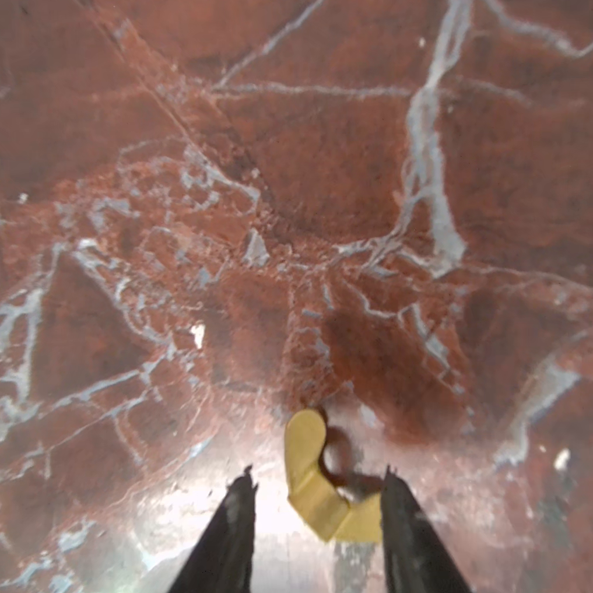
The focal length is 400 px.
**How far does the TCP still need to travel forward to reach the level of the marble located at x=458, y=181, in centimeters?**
About 3.3 cm.

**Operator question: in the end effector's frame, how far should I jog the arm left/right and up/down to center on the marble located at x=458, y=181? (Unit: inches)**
1.4 in right, 2.4 in up.

